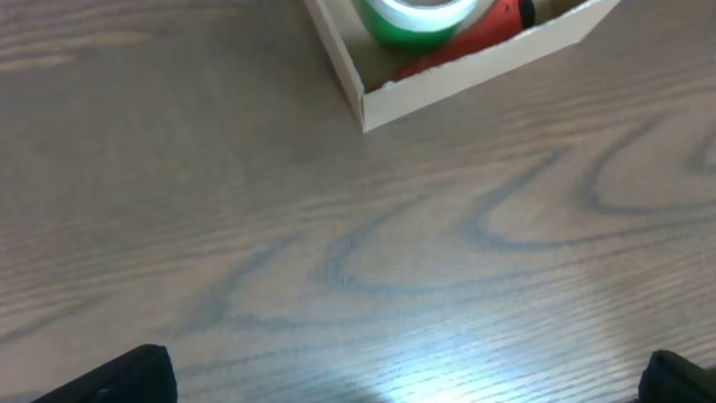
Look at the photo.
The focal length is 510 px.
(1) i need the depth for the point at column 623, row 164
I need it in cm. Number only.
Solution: 38.2
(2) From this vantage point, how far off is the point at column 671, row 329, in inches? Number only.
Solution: 14.5
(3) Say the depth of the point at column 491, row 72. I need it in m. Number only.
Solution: 0.361
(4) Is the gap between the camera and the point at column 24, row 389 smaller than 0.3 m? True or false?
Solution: false
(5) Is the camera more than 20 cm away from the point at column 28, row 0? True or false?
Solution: true
